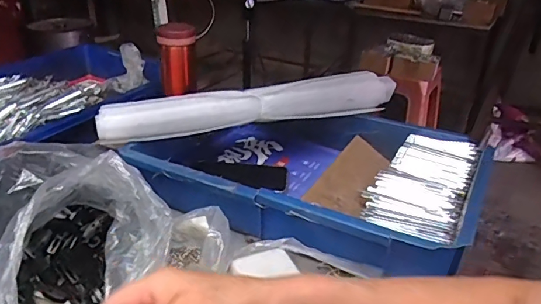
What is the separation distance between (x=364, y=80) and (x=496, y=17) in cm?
105.8

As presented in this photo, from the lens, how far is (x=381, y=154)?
0.682 meters

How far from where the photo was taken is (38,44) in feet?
7.244

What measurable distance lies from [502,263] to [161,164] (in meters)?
1.242

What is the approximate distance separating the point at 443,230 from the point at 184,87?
45.0 centimetres

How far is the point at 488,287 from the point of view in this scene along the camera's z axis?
309 millimetres

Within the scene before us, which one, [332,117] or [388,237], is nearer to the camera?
[388,237]

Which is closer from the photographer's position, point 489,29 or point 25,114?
point 25,114

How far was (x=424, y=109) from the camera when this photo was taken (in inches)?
64.29

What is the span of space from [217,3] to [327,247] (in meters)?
1.925

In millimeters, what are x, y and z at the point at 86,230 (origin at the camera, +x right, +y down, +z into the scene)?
(-203, 86, 494)

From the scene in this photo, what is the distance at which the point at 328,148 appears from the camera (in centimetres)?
72.2

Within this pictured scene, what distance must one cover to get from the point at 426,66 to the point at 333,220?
1.192 meters

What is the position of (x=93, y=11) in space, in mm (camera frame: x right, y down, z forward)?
(-1047, -830, 2662)

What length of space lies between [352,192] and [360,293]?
0.907 feet

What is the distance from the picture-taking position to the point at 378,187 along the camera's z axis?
0.557 metres

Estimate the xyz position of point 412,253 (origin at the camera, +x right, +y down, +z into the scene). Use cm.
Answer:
(13.5, 9.6, 42.5)

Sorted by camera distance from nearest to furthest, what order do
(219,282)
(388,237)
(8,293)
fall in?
(219,282) → (8,293) → (388,237)

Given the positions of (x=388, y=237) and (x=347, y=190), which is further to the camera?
(x=347, y=190)

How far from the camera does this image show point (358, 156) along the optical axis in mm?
655

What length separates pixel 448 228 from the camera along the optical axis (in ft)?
1.623

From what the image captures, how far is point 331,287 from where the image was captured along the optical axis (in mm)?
297

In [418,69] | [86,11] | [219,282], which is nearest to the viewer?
[219,282]
